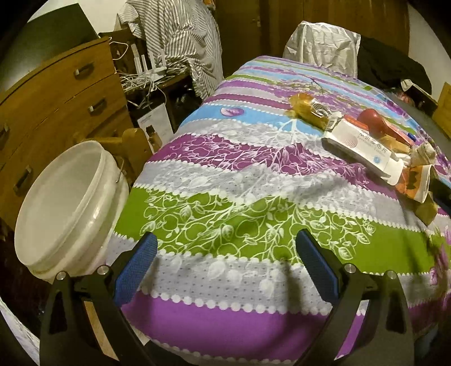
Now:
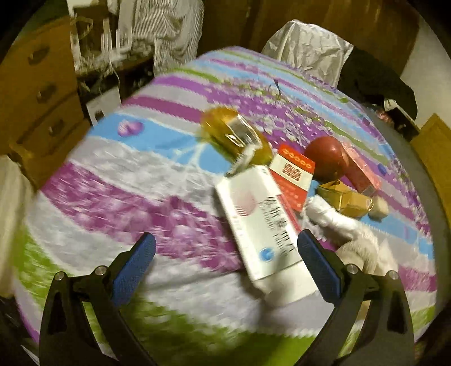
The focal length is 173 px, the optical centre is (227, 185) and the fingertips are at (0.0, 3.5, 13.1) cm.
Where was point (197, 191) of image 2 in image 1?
[310, 142]
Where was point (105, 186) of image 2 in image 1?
[233, 145]
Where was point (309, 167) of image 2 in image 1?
[365, 127]
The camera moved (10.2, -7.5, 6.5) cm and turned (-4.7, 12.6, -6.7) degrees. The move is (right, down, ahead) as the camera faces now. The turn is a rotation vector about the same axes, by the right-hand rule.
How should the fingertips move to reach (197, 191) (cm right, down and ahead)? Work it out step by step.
Match in image 1: (310, 142)
Lens distortion: too large to triangulate
Estimated depth ≈ 17.4 cm
Right of the camera = (x − centre x) × depth / focal length = (197 − 227) × 17.4 / 173 = -3.0 cm
Down from the camera = (y − centre y) × depth / focal length = (191 − 185) × 17.4 / 173 = 0.6 cm
Offset = (right, down, depth) − fingertips = (-3.0, 0.6, 17.4) − (0.0, 3.5, 13.1) = (-3.0, -2.9, 4.3) cm
Between the fingers? no
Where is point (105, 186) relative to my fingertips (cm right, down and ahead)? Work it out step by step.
Match in image 1: (233, 145)
Lens distortion: too large to triangulate
Estimated depth ≈ 15.2 cm
Right of the camera ≈ -13.0 cm
Down from the camera ≈ 0.1 cm
Offset = (right, down, depth) − fingertips = (-13.0, 0.1, 15.2) − (0.0, 3.5, 13.1) = (-13.0, -3.4, 2.1) cm
Between the fingers? no
